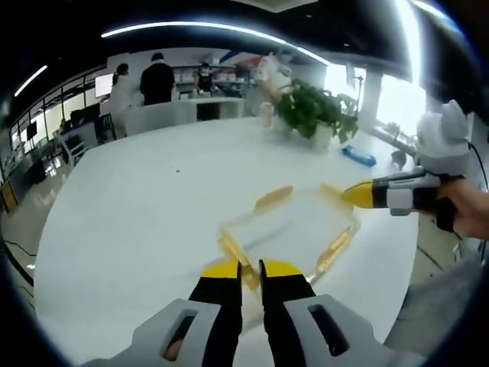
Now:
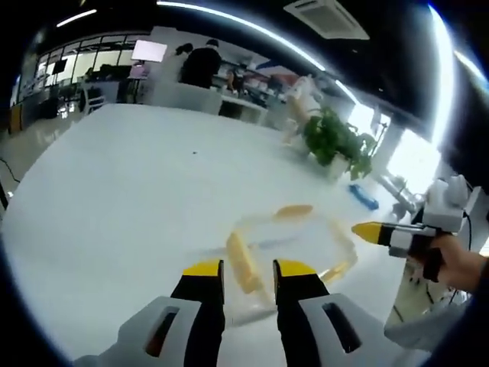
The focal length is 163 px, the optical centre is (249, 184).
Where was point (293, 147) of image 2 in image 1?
[275, 129]
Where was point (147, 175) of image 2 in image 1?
[139, 207]
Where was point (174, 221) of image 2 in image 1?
[172, 242]
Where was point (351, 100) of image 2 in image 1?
[321, 63]
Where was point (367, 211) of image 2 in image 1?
[366, 169]
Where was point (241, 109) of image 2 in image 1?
[218, 106]
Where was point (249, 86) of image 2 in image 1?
[218, 82]
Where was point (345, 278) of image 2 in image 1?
[352, 248]
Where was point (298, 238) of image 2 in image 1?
[295, 222]
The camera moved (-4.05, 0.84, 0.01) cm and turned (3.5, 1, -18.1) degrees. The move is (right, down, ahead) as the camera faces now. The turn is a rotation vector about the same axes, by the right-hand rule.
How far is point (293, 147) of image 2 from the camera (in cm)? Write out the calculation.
Match in image 1: (275, 129)
Lens distortion: small
With the camera's turn undone = (275, 129) rotated by (-3.5, -1, 18.1) degrees = (286, 150)
Parallax in x = 286 − 293 = -7 px, too small to triangulate
Depth by eye ≈ 84.5 cm
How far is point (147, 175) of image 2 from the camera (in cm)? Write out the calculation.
Match in image 1: (139, 207)
Lens distortion: too large to triangulate
Depth by eye ≈ 27.6 cm
